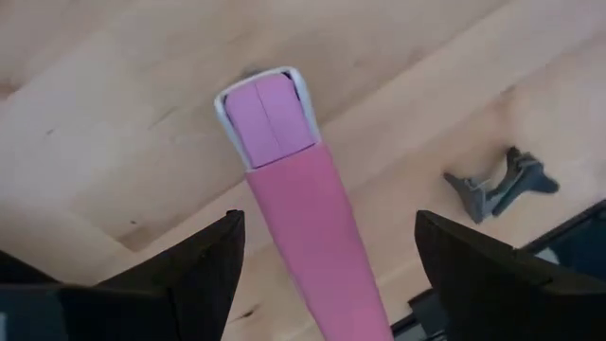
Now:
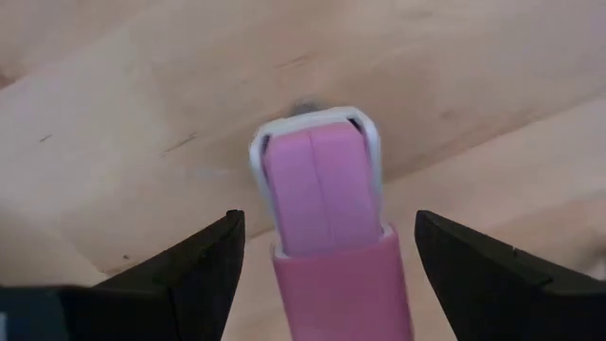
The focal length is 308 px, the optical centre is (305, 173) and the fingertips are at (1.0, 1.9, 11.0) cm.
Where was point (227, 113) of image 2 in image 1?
[194, 87]
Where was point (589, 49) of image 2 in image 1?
out of view
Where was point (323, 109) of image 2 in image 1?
[263, 71]
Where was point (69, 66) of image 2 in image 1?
[61, 68]
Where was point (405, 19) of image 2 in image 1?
out of view
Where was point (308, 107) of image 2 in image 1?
[253, 73]
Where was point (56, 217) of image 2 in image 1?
[69, 198]
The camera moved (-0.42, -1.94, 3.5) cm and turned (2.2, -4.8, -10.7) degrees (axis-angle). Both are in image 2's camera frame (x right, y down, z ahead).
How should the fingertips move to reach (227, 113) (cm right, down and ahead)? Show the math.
Match in image 1: (194, 87)
Lens distortion: small
Corrected for the turn = (194, 87) rotated by (-2.2, 4.8, 10.7) degrees = (239, 85)
Shift in y = 85 - 113 = -28 px
Pixels from centre = 85 - 173 = -88 px
Depth = (focal length * move down - pixels from centre * move ahead) / shift = (308 * (-1.94) - (-88) * 3.5) / (-28) = (-597.52 - (-308)) / (-28) = -289.52 / (-28) = 10.3 cm
Right of the camera = (x - centre x) * depth / focal length = (227 - 305) * 10.3 / 308 = -2.6 cm
Down from the camera = (y - centre y) * depth / focal length = (113 - 173) * 10.3 / 308 = -2.0 cm
Offset = (right, down, depth) - fingertips = (-2.6, -2.0, 10.3) - (1.0, 1.9, 11.0) = (-3.6, -3.9, -0.7) cm
Is that point where the fingertips would close? no
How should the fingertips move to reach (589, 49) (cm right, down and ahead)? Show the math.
Match in image 1: out of view, so can't triangulate
Depth: about 10.1 cm
Right of the camera = (x - centre x) * depth / focal length = (589 - 305) * 10.1 / 308 = 9.3 cm
Down from the camera = (y - centre y) * depth / focal length = (49 - 173) * 10.1 / 308 = -4.1 cm
Offset = (right, down, depth) - fingertips = (9.3, -4.1, 10.1) - (1.0, 1.9, 11.0) = (8.3, -6.0, -0.9) cm
Is that point where the fingertips would close? no
